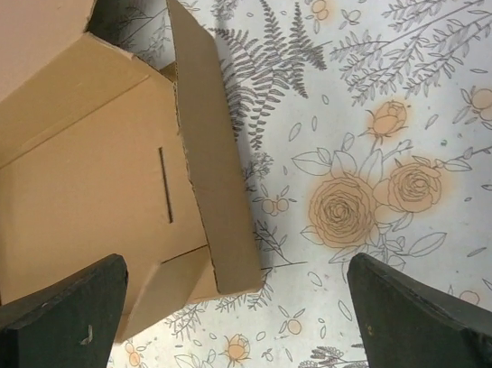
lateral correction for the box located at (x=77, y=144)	left
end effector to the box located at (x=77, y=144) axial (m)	0.194
